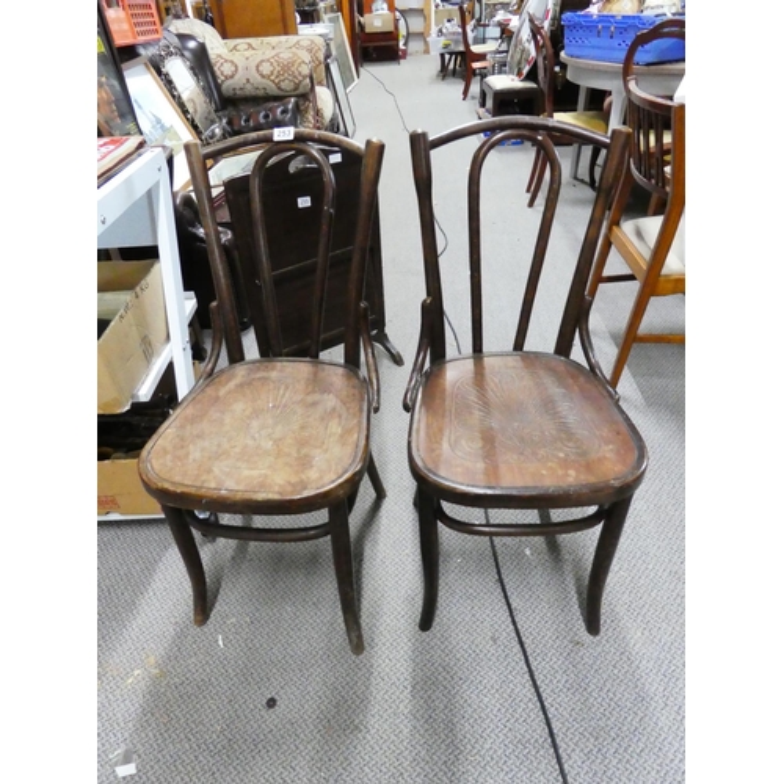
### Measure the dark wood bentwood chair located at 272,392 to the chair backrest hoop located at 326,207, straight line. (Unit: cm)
35.8 cm

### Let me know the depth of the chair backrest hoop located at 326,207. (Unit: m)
1.308 m

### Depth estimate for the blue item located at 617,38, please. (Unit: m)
2.608 m

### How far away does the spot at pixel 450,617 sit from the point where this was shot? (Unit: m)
1.394 m

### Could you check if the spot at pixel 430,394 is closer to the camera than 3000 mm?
yes

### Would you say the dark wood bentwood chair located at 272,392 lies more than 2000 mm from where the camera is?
no

